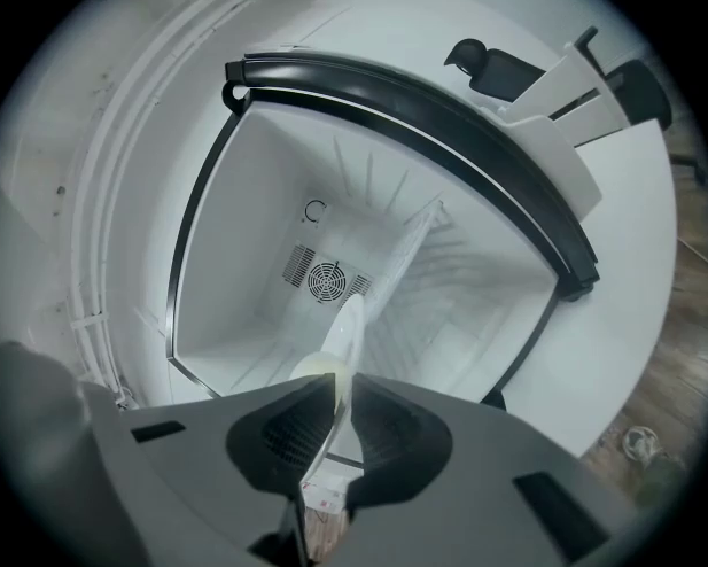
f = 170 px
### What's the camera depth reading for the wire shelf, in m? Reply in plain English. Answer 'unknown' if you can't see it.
unknown

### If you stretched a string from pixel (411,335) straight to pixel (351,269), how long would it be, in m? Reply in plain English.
The estimated distance from pixel (351,269) to pixel (411,335) is 0.200 meters.

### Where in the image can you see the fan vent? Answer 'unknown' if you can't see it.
(324,278)

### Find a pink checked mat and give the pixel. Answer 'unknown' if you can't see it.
unknown

